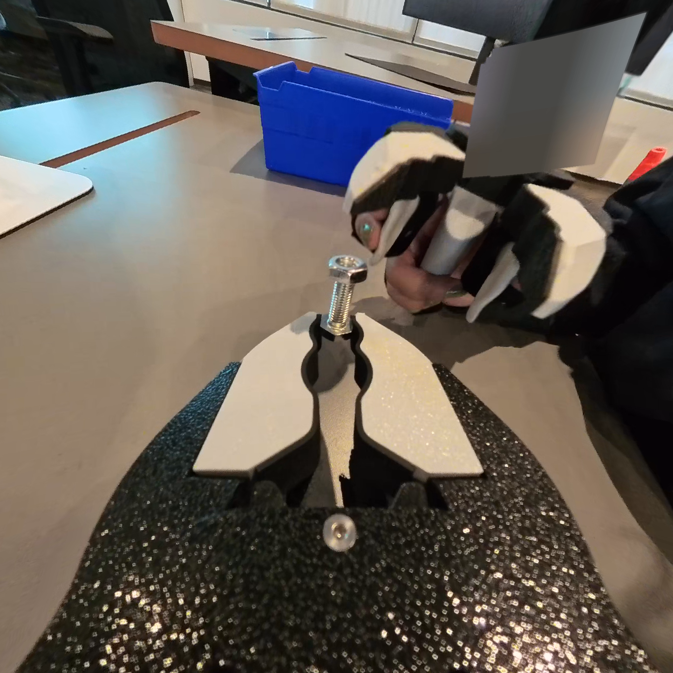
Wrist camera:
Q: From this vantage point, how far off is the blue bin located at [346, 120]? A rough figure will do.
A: 350 mm
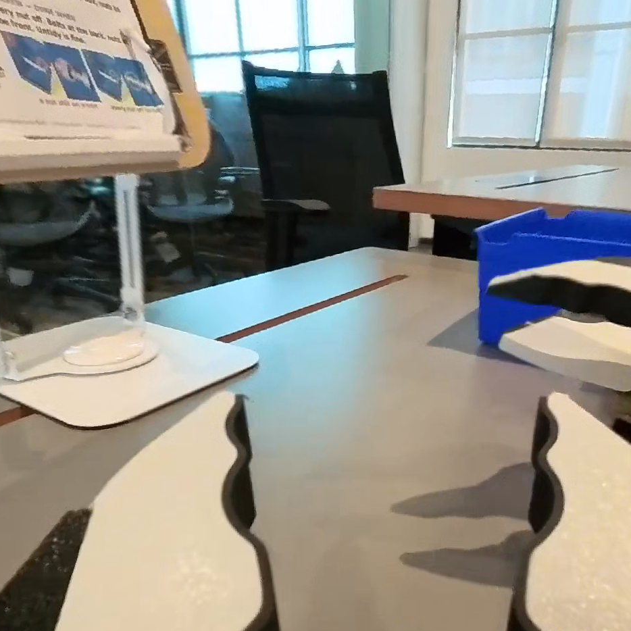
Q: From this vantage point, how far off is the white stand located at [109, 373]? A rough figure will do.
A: 466 mm
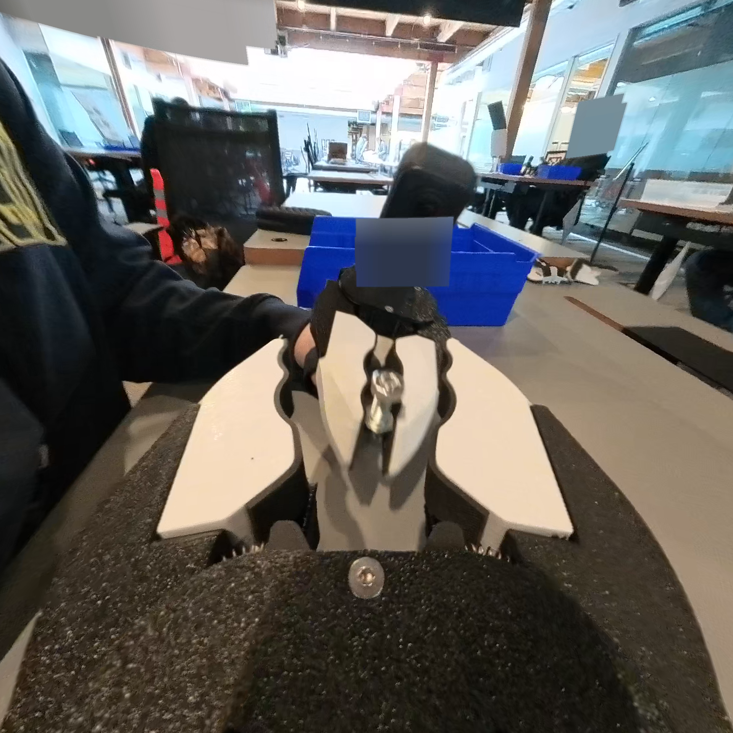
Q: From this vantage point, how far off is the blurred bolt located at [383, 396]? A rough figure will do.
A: 130 mm
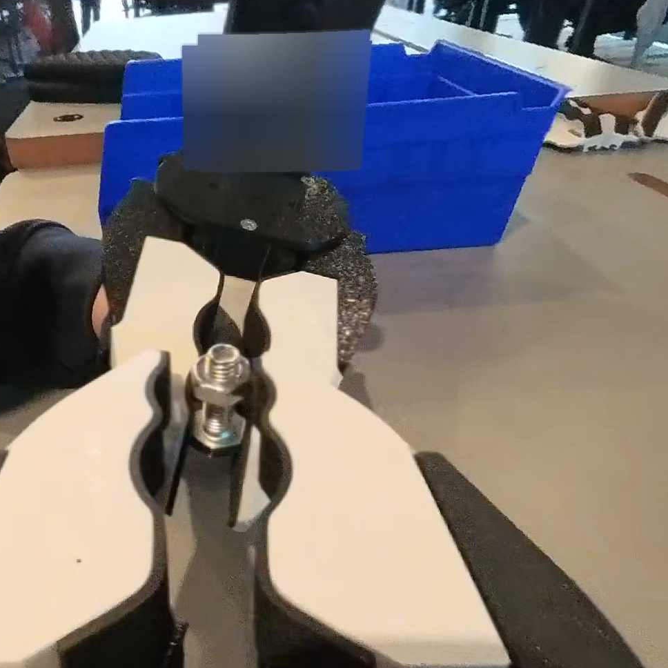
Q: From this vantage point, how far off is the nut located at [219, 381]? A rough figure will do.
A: 125 mm
